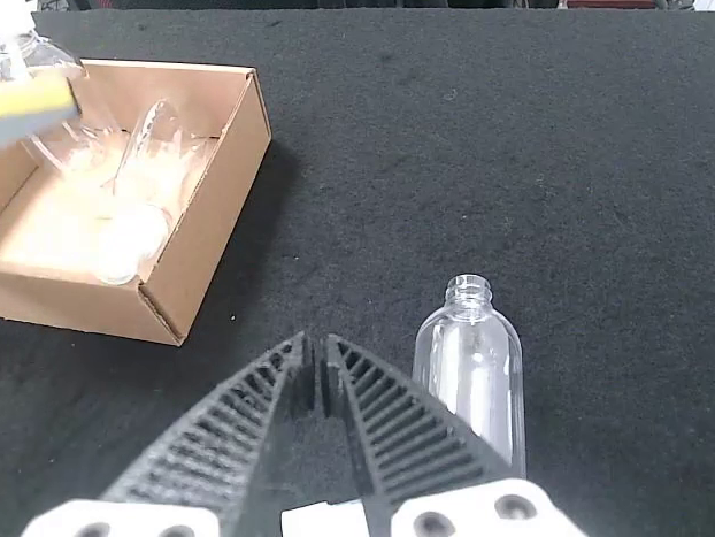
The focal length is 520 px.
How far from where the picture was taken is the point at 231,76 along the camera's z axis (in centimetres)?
27.7

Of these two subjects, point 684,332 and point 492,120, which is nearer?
point 684,332

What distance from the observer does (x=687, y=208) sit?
0.872 feet

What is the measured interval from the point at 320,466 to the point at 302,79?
259mm

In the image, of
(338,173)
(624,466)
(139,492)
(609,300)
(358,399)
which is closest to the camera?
(139,492)

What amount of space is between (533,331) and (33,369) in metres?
0.239

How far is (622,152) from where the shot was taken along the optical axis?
293 millimetres

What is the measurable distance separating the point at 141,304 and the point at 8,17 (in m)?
0.137

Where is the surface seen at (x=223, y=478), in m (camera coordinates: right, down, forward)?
(-0.023, 0.035, 0.088)

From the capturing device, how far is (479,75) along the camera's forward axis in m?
0.343

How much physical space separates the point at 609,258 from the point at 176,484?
0.231 metres

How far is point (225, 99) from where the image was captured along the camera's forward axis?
11.50 inches

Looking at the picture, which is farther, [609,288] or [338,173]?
[338,173]

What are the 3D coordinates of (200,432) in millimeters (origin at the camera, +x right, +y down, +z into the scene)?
(-30, 31, 98)

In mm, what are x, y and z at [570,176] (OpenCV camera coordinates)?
(117, -50, 287)

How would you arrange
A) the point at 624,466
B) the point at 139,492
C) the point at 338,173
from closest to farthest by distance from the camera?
the point at 139,492, the point at 624,466, the point at 338,173

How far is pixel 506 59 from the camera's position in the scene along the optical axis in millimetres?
349

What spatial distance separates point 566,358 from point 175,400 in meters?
0.176

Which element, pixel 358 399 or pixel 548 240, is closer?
pixel 358 399

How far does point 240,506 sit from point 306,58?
0.349 metres

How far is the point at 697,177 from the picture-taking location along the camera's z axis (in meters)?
0.277

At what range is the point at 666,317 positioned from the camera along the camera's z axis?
235 millimetres

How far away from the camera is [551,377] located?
0.739 ft
